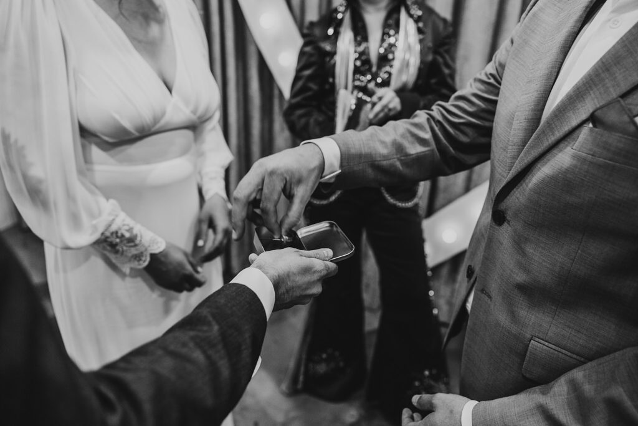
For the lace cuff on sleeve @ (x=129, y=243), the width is 73 mm.
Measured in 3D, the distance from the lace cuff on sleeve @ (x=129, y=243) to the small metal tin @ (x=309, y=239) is 282 mm.
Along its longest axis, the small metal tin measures 126 mm.
